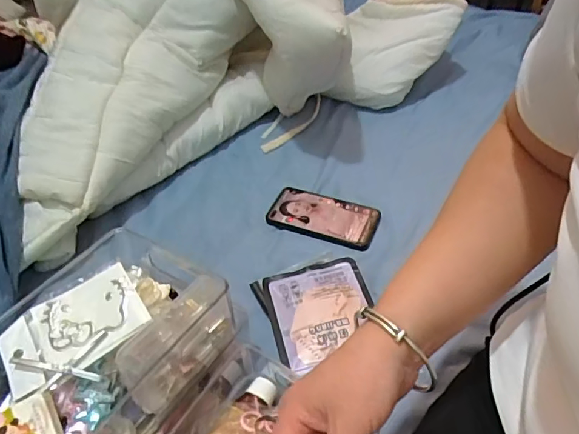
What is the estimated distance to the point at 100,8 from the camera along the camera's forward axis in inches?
27.23

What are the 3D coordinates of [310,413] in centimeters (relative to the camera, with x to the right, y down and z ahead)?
(1.3, 12.0, 29.1)

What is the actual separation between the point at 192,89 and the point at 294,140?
180 mm

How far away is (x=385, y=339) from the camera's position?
0.972 ft

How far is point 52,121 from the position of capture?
0.627m

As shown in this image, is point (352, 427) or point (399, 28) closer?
point (352, 427)

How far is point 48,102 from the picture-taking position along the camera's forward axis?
0.642 meters

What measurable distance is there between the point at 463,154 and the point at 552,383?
57.1 centimetres

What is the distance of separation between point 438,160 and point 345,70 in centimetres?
20.7

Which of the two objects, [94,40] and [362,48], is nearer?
[94,40]

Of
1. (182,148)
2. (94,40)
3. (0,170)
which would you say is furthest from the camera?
(182,148)

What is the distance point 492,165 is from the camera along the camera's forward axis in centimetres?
33.7

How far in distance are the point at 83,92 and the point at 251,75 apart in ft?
0.955

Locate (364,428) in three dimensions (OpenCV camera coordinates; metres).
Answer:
(0.045, 0.126, 0.283)

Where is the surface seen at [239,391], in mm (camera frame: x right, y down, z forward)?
(-52, 182, 503)

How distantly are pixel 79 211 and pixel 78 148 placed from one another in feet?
0.254

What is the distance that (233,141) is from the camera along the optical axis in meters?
0.798

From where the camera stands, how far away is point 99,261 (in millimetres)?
533

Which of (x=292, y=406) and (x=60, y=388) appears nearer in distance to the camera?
(x=292, y=406)

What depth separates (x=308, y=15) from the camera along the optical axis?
62.9 cm

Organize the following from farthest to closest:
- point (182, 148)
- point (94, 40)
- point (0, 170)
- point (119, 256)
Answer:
point (182, 148) > point (94, 40) > point (0, 170) > point (119, 256)

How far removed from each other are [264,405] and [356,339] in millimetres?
208

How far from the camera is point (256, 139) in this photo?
2.665ft
